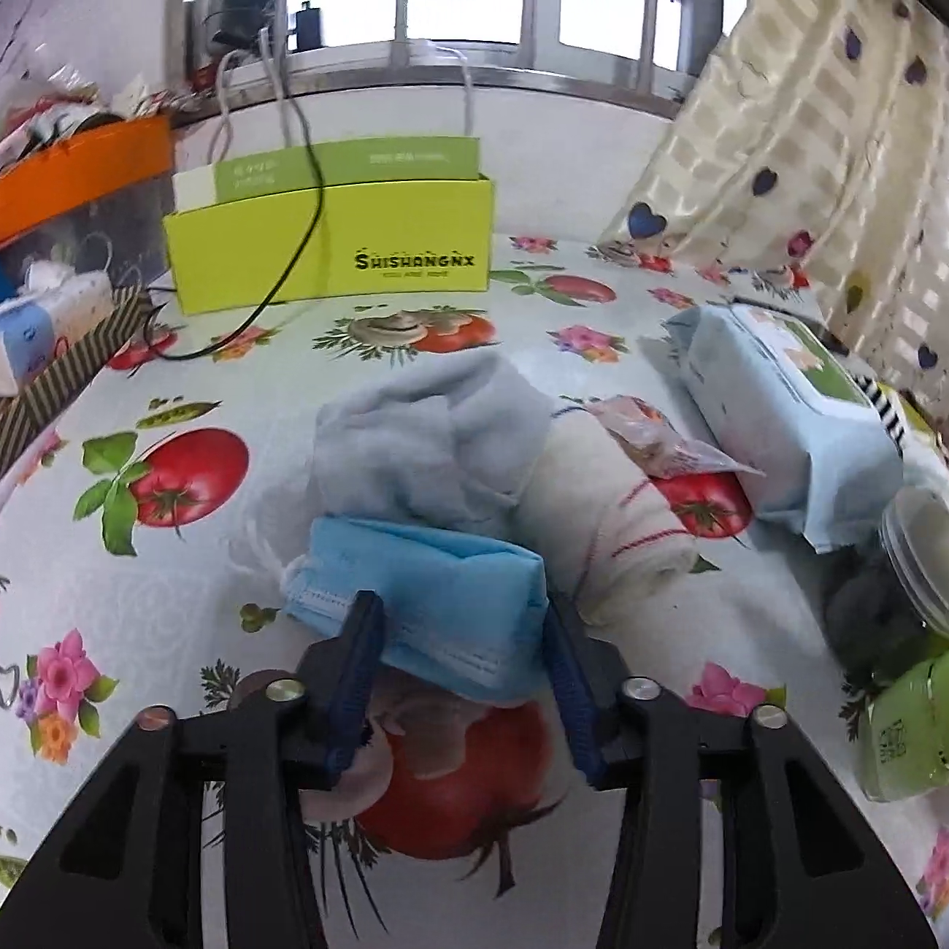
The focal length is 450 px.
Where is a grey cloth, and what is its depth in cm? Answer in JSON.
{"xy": [437, 446], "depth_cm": 12.5}
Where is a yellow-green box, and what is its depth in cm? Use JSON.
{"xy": [385, 235], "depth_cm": 30.4}
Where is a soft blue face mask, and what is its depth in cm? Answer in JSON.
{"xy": [466, 601], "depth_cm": 11.0}
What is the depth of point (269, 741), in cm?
6.1
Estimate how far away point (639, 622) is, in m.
0.147
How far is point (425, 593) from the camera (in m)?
0.115
